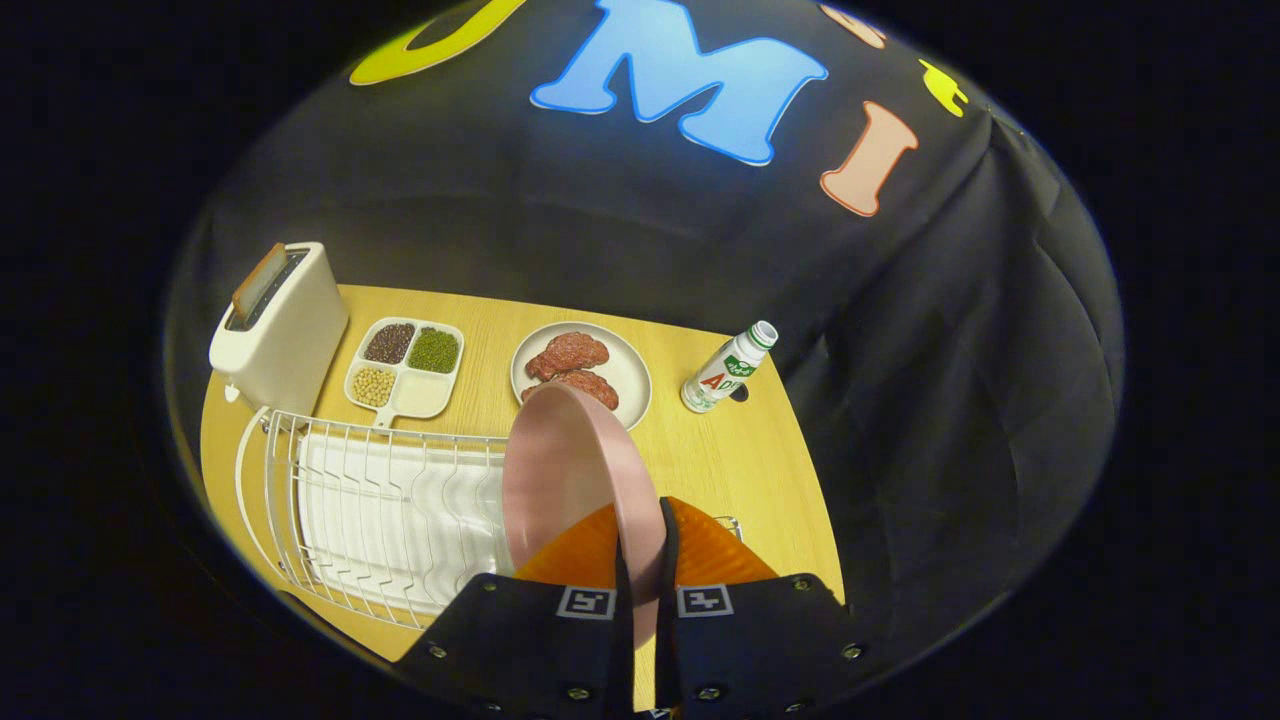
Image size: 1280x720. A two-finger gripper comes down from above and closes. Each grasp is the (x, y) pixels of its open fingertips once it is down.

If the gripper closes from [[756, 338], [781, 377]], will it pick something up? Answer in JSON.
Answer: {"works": false, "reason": "finger_hits_object"}

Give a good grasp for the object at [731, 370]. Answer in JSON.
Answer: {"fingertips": [[734, 326], [770, 362]]}

